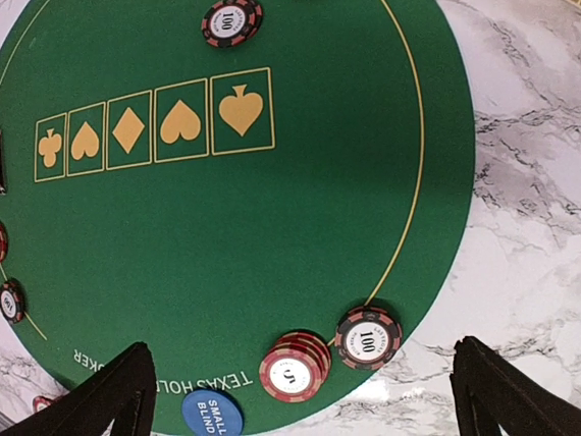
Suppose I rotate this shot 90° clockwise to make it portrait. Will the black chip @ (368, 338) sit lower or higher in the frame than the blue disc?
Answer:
lower
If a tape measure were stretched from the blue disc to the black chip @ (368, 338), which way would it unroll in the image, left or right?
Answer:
right
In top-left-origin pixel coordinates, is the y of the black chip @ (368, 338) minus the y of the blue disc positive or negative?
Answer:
negative
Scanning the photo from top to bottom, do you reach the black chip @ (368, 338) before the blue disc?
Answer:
yes
